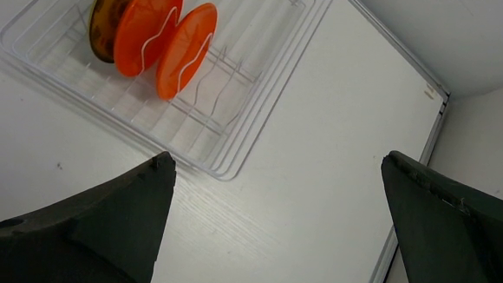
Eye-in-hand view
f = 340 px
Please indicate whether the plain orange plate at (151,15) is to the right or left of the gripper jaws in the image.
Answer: left
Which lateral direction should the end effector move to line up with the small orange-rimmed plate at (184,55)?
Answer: left
